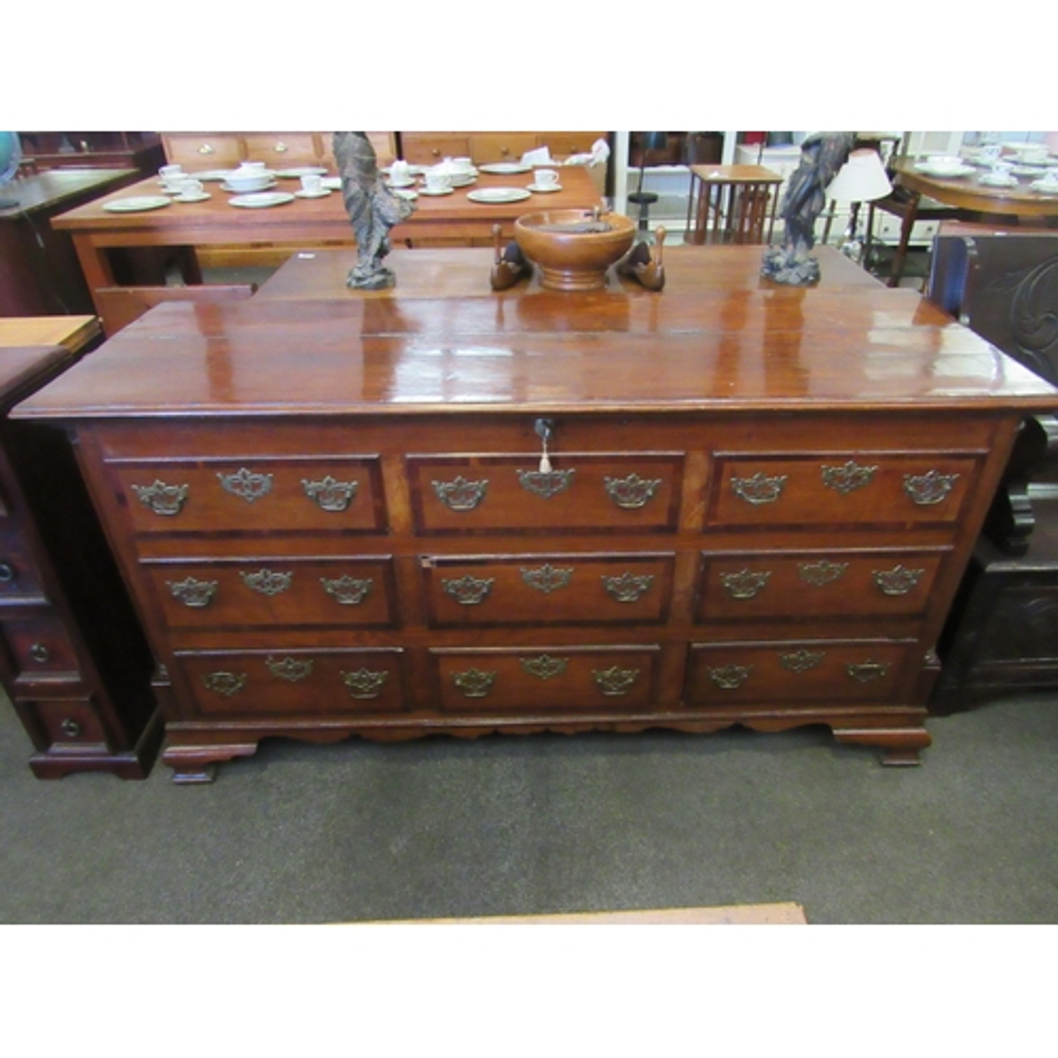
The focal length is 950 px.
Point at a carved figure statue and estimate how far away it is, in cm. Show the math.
Position in the image: (367, 210)
Edge pixels: (356, 134), (379, 288)
Size in the image = √((379 - 356)² + (288 - 134)²) = 156 px
Actual size ≈ 33.1 cm
Distance from the camera = focal length · actual size / size in the image = 950 · 33.1 / 156 = 201.6 cm
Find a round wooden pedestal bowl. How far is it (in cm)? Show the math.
Position in the image: (572, 246)
Edge pixels: (515, 240), (629, 248)
Size in the image = √((629 - 515)² + (248 - 240)²) = 114 px
Actual size ≈ 24.6 cm
Distance from the camera = focal length · actual size / size in the image = 950 · 24.6 / 114 = 205.0 cm
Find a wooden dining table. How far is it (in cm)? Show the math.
Position in the image: (299, 221)
Edge pixels: (58, 229), (599, 199)
Size in the image = √((599 - 58)² + (229 - 199)²) = 542 px
Actual size ≈ 180.1 cm
Distance from the camera = focal length · actual size / size in the image = 950 · 180.1 / 542 = 315.7 cm
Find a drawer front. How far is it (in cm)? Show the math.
Position in the image: (546, 494)
Edge pixels: (413, 494), (678, 494)
Size in the image = 678 - 413 = 265 px
Actual size ≈ 49.5 cm
Distance from the camera = focal length · actual size / size in the image = 950 · 49.5 / 265 = 177.5 cm
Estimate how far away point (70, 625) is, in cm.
193.0
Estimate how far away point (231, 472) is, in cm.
174.7
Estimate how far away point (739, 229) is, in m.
4.247
